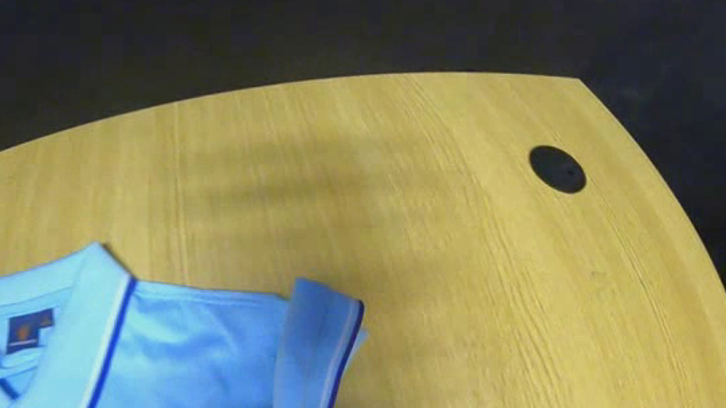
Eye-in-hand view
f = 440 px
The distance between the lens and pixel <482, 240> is 29.3 centimetres.
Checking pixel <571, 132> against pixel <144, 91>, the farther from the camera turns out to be pixel <571, 132>.
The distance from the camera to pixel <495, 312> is 25.8 centimetres.
